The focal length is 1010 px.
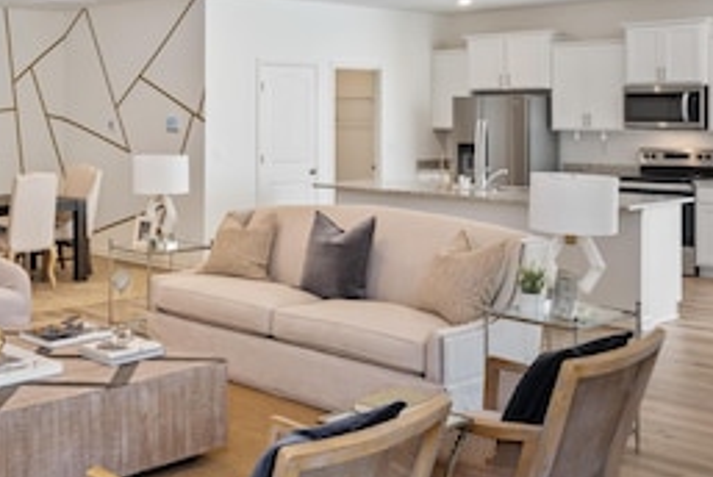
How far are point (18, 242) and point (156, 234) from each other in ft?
7.38

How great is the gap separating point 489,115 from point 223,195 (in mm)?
3092

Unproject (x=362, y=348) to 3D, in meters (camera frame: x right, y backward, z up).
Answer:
(0.01, -4.85, -0.51)

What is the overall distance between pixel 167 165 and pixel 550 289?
2910mm

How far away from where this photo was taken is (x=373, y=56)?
36.0ft

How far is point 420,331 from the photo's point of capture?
4.79 metres

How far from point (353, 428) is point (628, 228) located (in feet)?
17.6

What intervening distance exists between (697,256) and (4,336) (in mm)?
7090

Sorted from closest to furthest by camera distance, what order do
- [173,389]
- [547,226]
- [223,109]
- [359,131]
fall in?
[173,389], [547,226], [223,109], [359,131]

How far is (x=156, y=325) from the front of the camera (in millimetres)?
5866

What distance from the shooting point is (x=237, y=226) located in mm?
6004

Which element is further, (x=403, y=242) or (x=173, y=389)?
(x=403, y=242)

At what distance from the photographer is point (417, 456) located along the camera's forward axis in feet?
8.07

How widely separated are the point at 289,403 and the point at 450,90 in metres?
7.08

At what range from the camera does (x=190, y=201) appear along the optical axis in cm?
933

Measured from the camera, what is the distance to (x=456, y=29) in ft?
38.9

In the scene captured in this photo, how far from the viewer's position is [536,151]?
35.3ft

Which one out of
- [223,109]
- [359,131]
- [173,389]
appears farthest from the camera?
[359,131]

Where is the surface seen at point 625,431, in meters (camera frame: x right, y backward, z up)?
(0.79, -3.27, -0.58)

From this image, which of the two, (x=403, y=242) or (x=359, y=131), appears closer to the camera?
(x=403, y=242)

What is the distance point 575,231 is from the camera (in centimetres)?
485

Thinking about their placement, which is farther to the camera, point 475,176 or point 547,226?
point 475,176

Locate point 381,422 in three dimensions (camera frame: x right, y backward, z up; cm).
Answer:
(5, -241, -43)
